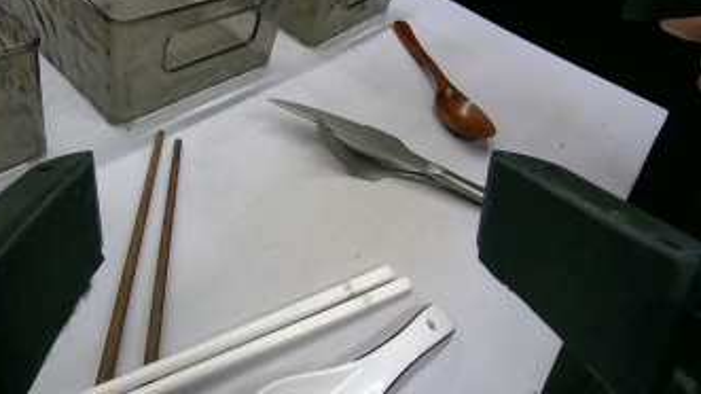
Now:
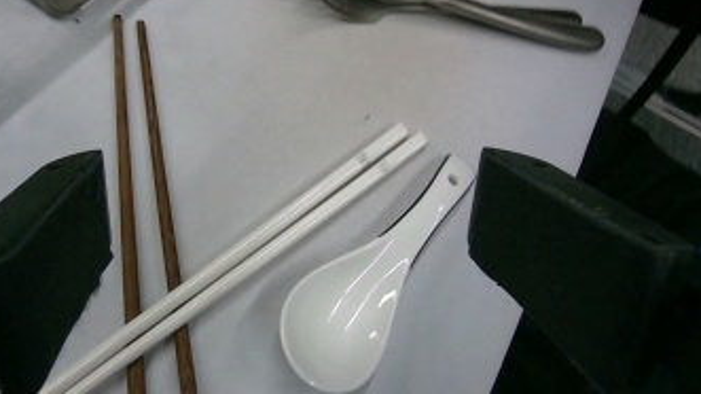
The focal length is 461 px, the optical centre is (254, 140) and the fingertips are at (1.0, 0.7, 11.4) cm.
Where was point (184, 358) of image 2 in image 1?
out of view
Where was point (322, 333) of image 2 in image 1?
out of view
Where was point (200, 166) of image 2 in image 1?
[199, 263]
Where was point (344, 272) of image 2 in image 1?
[309, 387]
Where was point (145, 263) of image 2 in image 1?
[128, 336]
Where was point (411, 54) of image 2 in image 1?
[405, 211]
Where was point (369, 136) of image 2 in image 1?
[357, 271]
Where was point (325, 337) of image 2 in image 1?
out of view
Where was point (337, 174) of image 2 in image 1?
[323, 296]
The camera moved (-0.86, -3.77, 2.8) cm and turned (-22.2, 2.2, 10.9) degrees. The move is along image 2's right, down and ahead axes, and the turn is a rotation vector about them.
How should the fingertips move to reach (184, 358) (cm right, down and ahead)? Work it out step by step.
In image 1: out of view, so can't triangulate
Estimated depth ~ 17.9 cm
Right of the camera = (x - centre x) * depth / focal length = (184 - 254) * 17.9 / 461 = -2.7 cm
Down from the camera = (y - centre y) * depth / focal length = (358 - 140) * 17.9 / 461 = 8.5 cm
Offset = (right, down, depth) - fingertips = (-2.7, 8.5, 17.9) - (1.0, 0.7, 11.4) = (-3.7, 7.8, 6.5) cm
Between the fingers? no
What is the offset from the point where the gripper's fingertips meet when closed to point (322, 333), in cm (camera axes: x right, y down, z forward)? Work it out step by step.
In image 1: out of view, so can't triangulate
Estimated depth ~ 17.7 cm
Right of the camera = (x - centre x) * depth / focal length = (322 - 254) * 17.7 / 461 = 2.6 cm
Down from the camera = (y - centre y) * depth / focal length = (333 - 140) * 17.7 / 461 = 7.4 cm
Offset = (right, down, depth) - fingertips = (2.6, 7.4, 17.7) - (1.0, 0.7, 11.4) = (1.6, 6.7, 6.3) cm
Between the fingers? no
